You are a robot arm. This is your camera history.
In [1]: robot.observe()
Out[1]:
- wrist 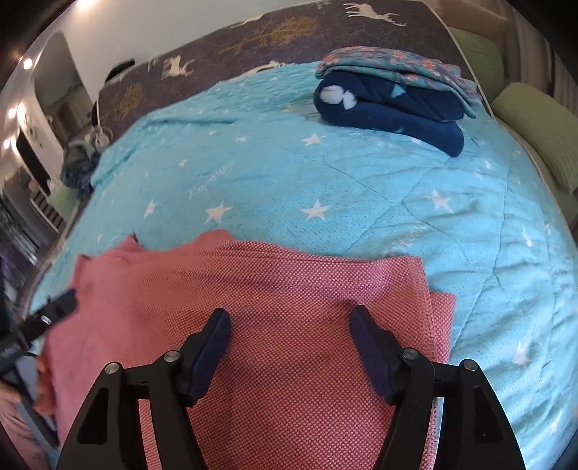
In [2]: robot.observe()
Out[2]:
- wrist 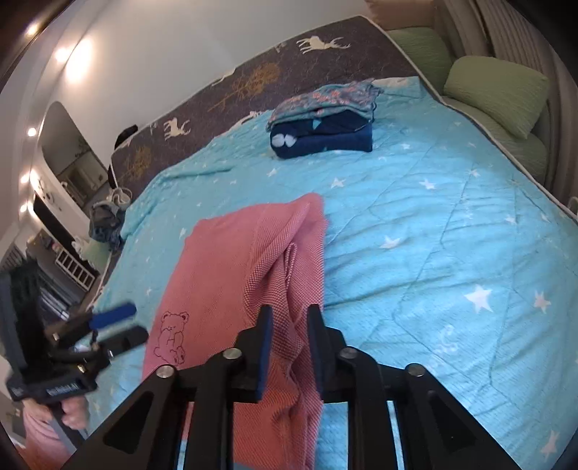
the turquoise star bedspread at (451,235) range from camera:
19 cm
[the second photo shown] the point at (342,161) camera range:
35 cm
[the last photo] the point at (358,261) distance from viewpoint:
20 cm
